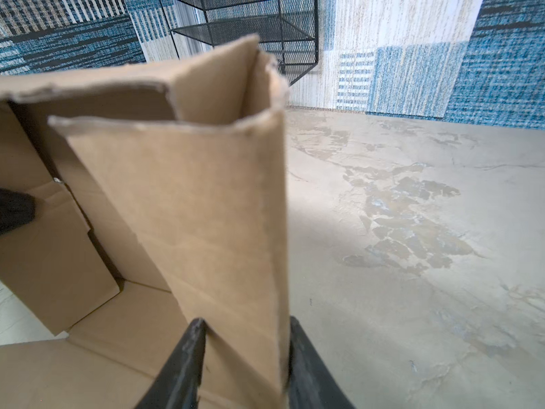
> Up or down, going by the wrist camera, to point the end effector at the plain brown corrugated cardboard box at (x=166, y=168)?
Up.
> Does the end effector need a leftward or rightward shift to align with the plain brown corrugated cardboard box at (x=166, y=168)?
Left.
